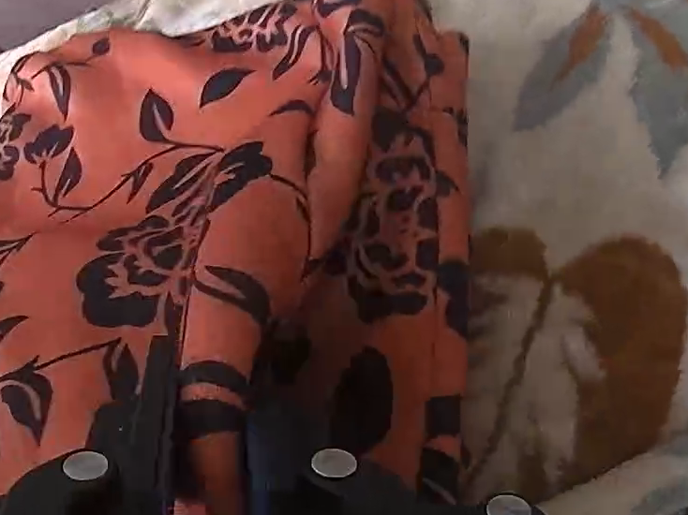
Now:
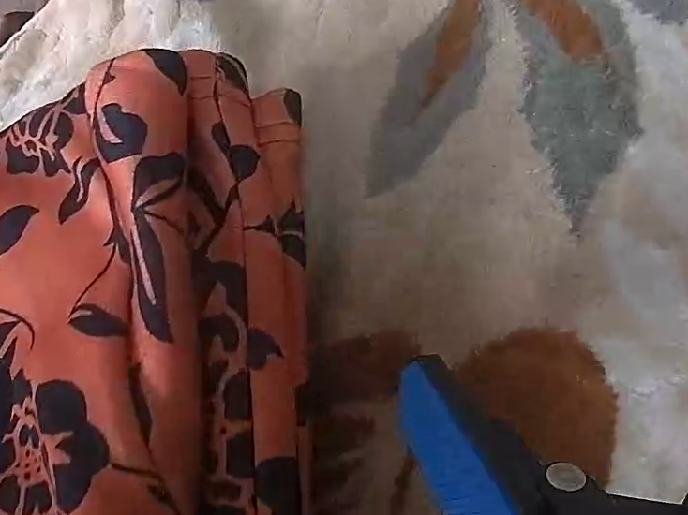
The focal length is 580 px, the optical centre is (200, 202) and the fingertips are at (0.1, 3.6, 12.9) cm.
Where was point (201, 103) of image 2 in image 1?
[403, 19]
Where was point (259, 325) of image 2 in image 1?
[444, 170]
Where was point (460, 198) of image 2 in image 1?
[580, 144]
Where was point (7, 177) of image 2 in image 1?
[213, 54]
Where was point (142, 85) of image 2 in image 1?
out of view
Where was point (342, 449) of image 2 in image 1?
[478, 312]
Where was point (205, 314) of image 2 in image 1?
[405, 154]
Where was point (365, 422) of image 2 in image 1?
[498, 293]
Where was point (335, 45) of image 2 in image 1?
[493, 28]
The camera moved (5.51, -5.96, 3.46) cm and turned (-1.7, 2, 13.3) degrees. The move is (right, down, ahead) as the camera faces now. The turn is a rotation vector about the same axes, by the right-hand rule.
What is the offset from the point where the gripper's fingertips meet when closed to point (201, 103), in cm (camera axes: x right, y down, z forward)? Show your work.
Match in image 1: (403, 19)
Lens distortion: too large to triangulate
Depth by eye: about 16.2 cm
Right of the camera = (x - centre x) * depth / focal length = (201 - 200) * 16.2 / 580 = 0.0 cm
Down from the camera = (y - centre y) * depth / focal length = (103 - 202) * 16.2 / 580 = -2.8 cm
From the fingertips = (right, down, depth) - fingertips = (0.0, -2.8, 16.2) - (0.1, 3.6, 12.9) = (-0.1, -6.4, 3.3) cm
Between the fingers? no
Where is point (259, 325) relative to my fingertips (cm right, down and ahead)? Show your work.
Match in image 1: (444, 170)
Lens distortion: large, but it has little effect on this depth
With the camera's turn undone = (444, 170) rotated by (1.7, -2, -13.3) degrees = (406, 101)
Parallax in y = 101 - 325 = -224 px
Pixels from centre = 101 - 202 = -101 px
Depth = (focal length * move down - pixels from centre * move ahead) / parallax = (580 * (-5.96) - (-101) * 3.46) / (-224) = (-3456.8 - (-349.46)) / (-224) = -3107.34 / (-224) = 13.9 cm
Right of the camera = (x - centre x) * depth / focal length = (259 - 200) * 13.9 / 580 = 1.4 cm
Down from the camera = (y - centre y) * depth / focal length = (325 - 202) * 13.9 / 580 = 2.9 cm
From the fingertips = (right, down, depth) - fingertips = (1.4, 2.9, 13.9) - (0.1, 3.6, 12.9) = (1.3, -0.7, 1.0) cm
Between the fingers? maybe
